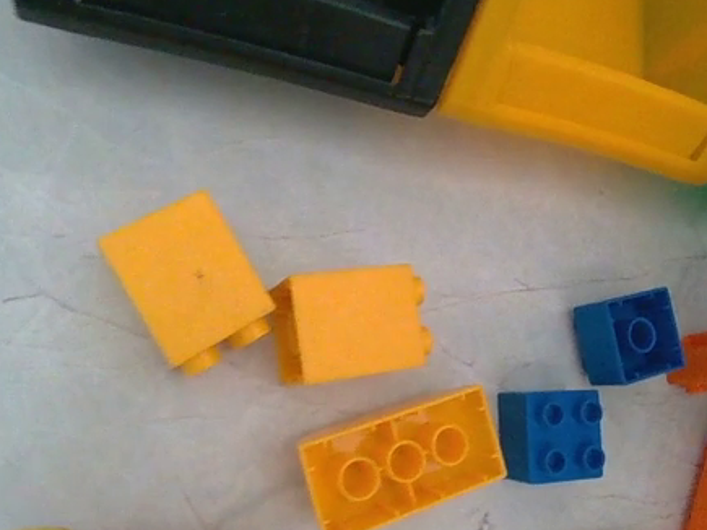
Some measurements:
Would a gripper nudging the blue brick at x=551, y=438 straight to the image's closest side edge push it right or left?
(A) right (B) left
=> A
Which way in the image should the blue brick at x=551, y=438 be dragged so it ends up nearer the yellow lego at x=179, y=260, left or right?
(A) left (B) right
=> A
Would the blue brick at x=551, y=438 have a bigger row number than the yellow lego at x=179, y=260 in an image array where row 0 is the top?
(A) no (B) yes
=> B
